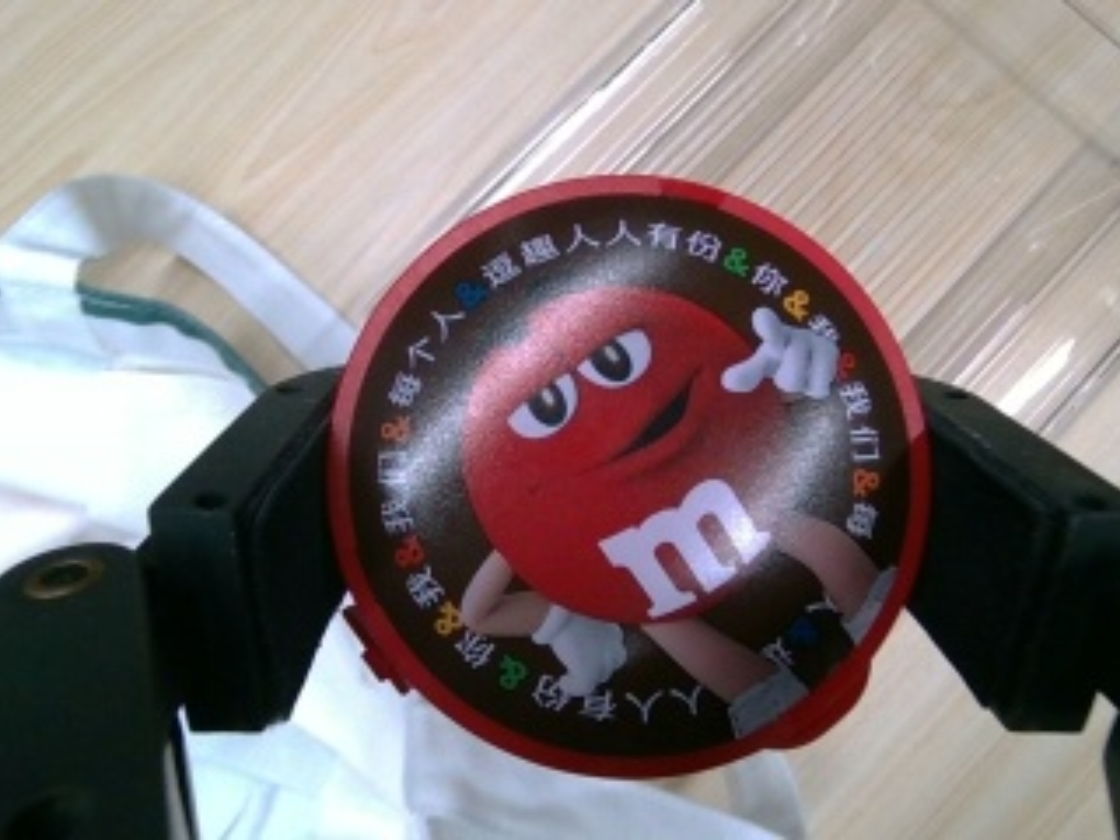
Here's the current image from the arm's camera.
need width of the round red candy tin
6.6 centimeters
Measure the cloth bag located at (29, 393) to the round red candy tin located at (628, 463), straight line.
23.9 centimeters
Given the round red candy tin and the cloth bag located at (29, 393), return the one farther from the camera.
The cloth bag
